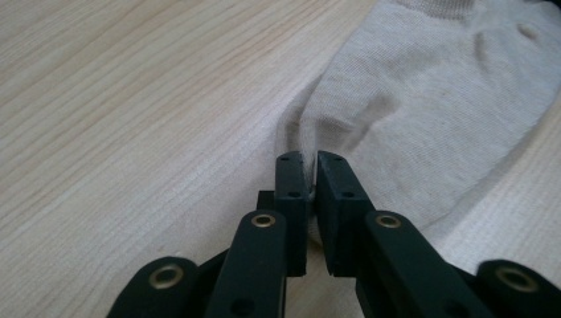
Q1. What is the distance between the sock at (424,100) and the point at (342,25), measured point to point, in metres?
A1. 0.067 metres.

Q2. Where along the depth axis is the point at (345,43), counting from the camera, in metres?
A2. 0.145 metres.

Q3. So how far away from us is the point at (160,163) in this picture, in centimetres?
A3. 12.9 centimetres.

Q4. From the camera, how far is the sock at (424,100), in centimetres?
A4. 11.9 centimetres.

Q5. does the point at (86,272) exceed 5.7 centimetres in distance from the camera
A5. Yes.

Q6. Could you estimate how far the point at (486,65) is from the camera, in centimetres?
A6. 12.9 centimetres.

